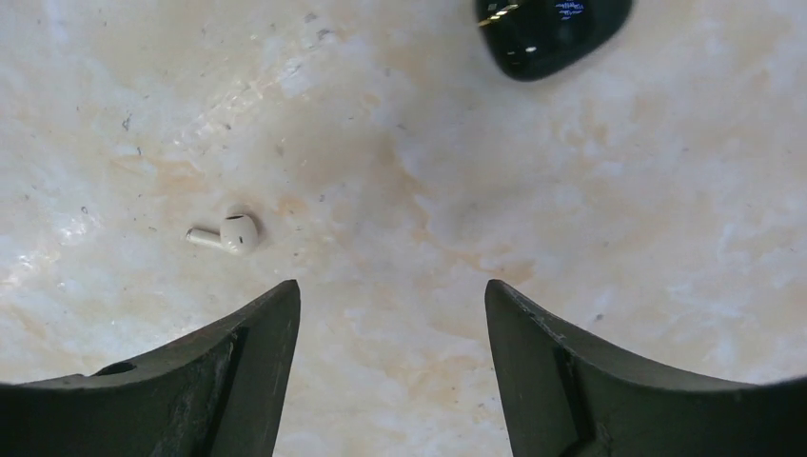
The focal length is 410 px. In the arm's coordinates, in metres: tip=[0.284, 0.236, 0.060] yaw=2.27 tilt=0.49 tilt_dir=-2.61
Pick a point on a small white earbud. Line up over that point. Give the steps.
Small white earbud: pixel (236, 238)
Going straight down, the gripper lands at: (385, 237)
Gap right in the picture ~ -0.068 m
Gap up in the picture ~ 0.002 m
Picture right, in the arm's axes = (cos(yaw), sin(yaw)) = (cos(2.27), sin(2.27)) = (-0.644, 0.765)
Picture up, in the arm's axes = (-sin(yaw), cos(yaw)) = (-0.765, -0.644)
Move = gap right * picture right + gap up * picture up = -0.068 * (-0.644, 0.765) + 0.002 * (-0.765, -0.644) = (0.042, -0.053) m
New position = tip + move = (0.284, 0.236) + (0.042, -0.053) = (0.326, 0.183) m
Distance to move = sqrt(0.042**2 + (-0.053)**2) = 0.068 m
Lined up before moving (within 0.02 m)? 0.068 >= 0.02, so no
